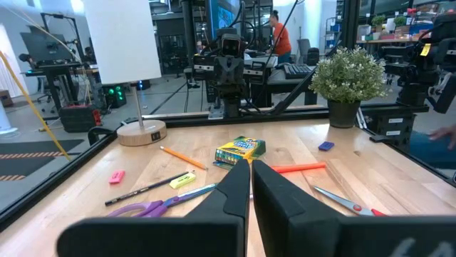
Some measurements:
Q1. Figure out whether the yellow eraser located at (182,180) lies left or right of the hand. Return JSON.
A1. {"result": "left"}

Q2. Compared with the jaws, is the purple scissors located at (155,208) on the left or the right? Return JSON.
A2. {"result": "left"}

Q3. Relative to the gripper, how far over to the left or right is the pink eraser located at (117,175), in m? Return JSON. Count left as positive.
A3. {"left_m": 0.242}

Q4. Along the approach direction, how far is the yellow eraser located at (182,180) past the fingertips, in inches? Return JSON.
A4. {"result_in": 11.3}

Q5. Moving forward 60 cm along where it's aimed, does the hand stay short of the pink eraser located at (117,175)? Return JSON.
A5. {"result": false}

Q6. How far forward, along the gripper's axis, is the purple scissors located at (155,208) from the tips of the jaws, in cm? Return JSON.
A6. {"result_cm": 20.5}

